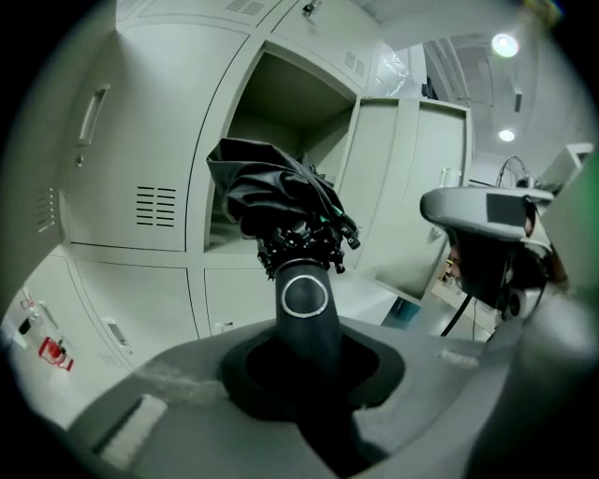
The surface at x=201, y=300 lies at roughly 23.4 cm from the camera.
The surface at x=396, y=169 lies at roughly 22.2 cm from the camera.
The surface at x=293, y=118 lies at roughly 43.2 cm from the camera.
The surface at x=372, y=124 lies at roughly 24.3 cm from the camera.
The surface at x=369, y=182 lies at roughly 26.7 cm from the camera.
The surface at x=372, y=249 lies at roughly 26.5 cm from the camera.
